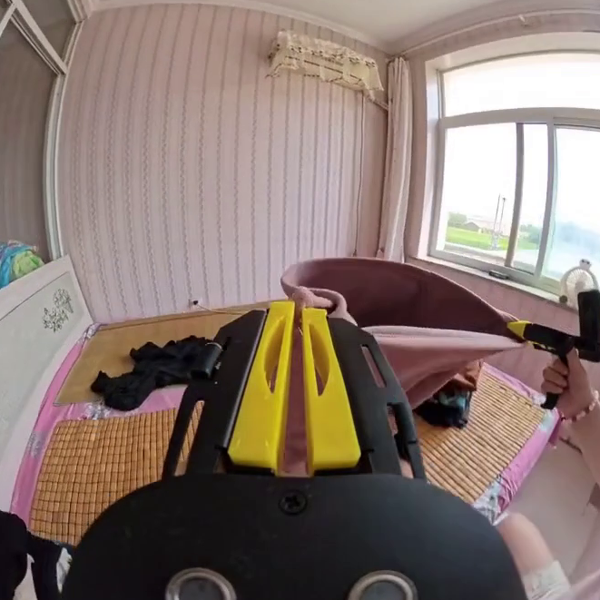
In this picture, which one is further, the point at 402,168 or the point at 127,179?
the point at 402,168

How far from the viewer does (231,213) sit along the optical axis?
188.7 cm

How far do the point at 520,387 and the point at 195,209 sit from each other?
2.418m

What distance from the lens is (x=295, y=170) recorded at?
1.983 meters

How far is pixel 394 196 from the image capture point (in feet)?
7.171

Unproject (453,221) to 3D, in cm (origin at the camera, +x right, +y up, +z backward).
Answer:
(141.8, 72.6, -205.8)

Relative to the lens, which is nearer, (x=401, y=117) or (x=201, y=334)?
(x=201, y=334)

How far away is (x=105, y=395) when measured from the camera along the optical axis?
3.034ft

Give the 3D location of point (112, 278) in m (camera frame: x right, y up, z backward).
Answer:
(-1.402, 0.166, -1.604)

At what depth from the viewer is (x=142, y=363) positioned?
111.9 centimetres

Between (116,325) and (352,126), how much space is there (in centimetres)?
261.1

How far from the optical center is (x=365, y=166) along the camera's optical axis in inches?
89.25

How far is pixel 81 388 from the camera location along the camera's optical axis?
0.940m

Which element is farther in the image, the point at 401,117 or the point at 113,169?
the point at 401,117

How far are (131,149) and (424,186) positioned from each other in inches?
96.44

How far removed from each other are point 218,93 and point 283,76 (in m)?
0.579

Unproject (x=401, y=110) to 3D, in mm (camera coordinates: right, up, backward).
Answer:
(988, 1853, -1980)

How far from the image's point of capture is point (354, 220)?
2405 millimetres

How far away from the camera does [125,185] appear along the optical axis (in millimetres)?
1452

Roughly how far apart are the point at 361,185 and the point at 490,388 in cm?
204.3

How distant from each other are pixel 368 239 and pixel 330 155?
3.019 feet
